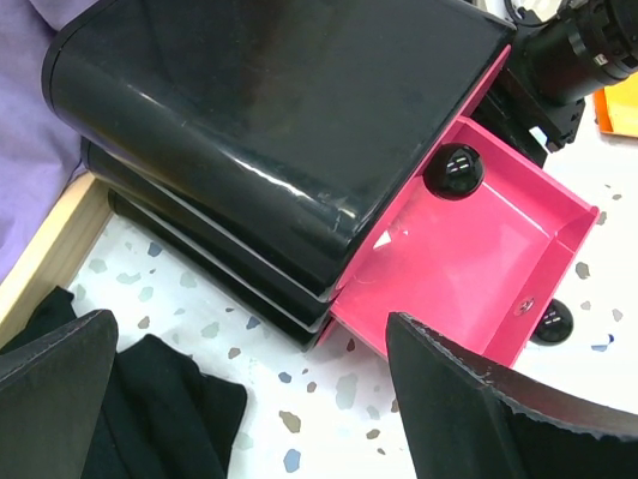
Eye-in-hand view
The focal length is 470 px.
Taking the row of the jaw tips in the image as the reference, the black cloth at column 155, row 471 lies below it.
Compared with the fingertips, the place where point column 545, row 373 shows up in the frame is lower.
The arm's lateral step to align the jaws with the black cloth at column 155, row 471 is 0.058 meters to the left.
